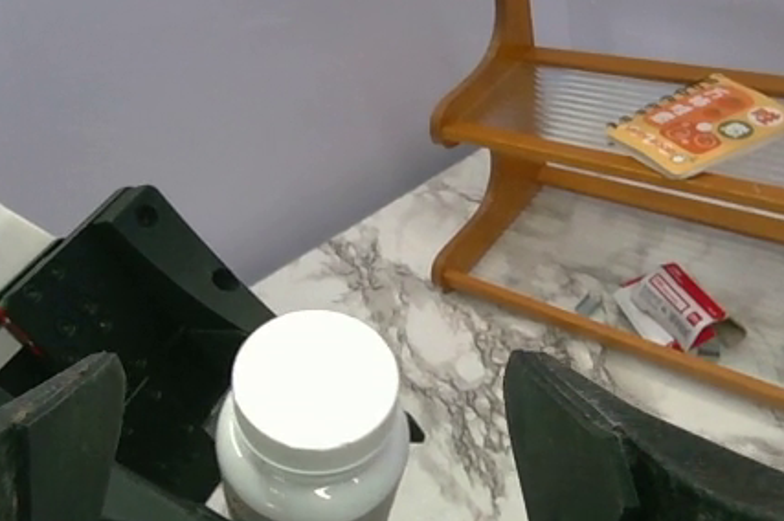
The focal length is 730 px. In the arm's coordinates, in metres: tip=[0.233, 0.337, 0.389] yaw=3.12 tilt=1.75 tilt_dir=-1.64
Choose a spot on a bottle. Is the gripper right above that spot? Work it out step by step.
Bottle: pixel (313, 424)
Spot straight below the gripper: (338, 422)
Offset right in the image ≈ -0.005 m
Offset up in the image ≈ -0.001 m
Image right, in the arm's axes = (cos(yaw), sin(yaw)) = (cos(3.12), sin(3.12)) = (-1.000, 0.022)
Image up, in the arm's axes = (-sin(yaw), cos(yaw)) = (-0.022, -1.000)
Move = offset right · image right + offset up · image up = -0.005 · (-1.000, 0.022) + (-0.001) · (-0.022, -1.000) = (0.005, 0.001) m
New position = tip + move = (0.233, 0.337) + (0.005, 0.001) = (0.238, 0.338) m
Length of the move = √(0.005² + 0.001²) = 0.005 m
Lined up (within 0.02 m)? 0.005 < 0.02, so yes
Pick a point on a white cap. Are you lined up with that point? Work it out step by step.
White cap: pixel (316, 378)
Spot straight below the gripper: (338, 422)
Offset right in the image ≈ -0.003 m
Offset up in the image ≈ 0.010 m
Image right, in the arm's axes = (cos(yaw), sin(yaw)) = (cos(3.12), sin(3.12)) = (-1.000, 0.022)
Image up, in the arm's axes = (-sin(yaw), cos(yaw)) = (-0.022, -1.000)
Move = offset right · image right + offset up · image up = -0.003 · (-1.000, 0.022) + 0.010 · (-0.022, -1.000) = (0.003, -0.010) m
New position = tip + move = (0.233, 0.337) + (0.003, -0.010) = (0.236, 0.327) m
Length of the move = √(0.003² + (-0.010)²) = 0.010 m
Lined up (within 0.02 m)? 0.010 < 0.02, so yes
